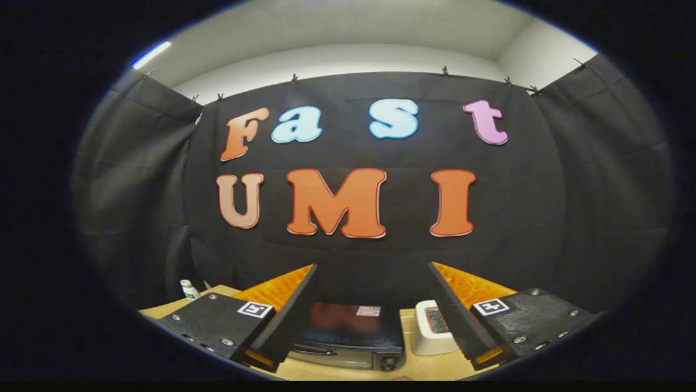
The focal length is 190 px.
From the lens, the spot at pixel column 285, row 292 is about 9.3 centimetres away.
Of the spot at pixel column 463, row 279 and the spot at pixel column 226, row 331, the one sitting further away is the spot at pixel column 463, row 279.
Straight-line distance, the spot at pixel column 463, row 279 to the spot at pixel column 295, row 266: 61.6 centimetres.
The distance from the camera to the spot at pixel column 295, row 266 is 60.8 centimetres.
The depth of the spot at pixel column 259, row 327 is 5.3 centimetres.
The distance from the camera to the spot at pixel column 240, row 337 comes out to 4.1 centimetres.
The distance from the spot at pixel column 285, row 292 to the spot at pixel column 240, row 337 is 5.2 centimetres.
